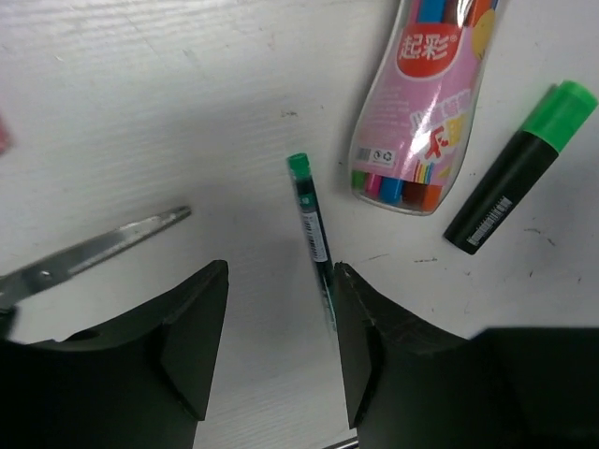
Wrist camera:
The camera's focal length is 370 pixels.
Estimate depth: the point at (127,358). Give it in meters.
0.063 meters
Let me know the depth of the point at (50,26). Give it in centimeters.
13.7 centimeters
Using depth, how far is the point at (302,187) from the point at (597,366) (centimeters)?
15.6 centimeters
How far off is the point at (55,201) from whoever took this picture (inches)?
6.4 inches
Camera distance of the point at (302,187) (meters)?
0.183 meters
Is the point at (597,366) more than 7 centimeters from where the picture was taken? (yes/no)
no
